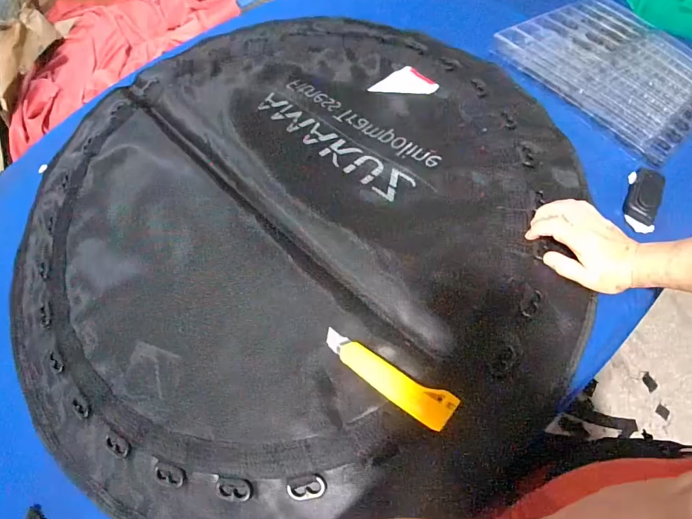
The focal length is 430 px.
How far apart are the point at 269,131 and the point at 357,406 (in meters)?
0.42

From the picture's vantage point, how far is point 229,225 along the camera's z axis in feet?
1.77

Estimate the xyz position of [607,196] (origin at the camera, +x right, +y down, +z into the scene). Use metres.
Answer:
(0.356, -0.090, 0.506)

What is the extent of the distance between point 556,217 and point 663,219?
18.6cm

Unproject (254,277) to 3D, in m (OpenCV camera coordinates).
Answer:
(-0.109, 0.021, 0.499)

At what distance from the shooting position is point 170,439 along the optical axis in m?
0.42

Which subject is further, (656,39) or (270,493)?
(656,39)

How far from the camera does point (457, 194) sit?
1.759ft

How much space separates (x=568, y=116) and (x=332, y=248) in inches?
16.29

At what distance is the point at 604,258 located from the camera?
0.44m

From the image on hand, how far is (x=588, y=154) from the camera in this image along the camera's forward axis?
53.6 cm

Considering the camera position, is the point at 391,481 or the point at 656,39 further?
the point at 656,39

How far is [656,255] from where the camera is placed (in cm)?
37.9

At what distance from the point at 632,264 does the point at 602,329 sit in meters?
0.09

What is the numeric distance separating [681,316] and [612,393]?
1.289 ft

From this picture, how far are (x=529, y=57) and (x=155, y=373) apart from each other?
741 mm

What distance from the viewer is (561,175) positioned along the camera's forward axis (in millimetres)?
534

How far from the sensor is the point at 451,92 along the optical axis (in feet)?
2.08

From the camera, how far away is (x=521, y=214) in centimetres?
51.3

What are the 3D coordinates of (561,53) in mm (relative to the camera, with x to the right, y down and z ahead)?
(361, -374, 626)
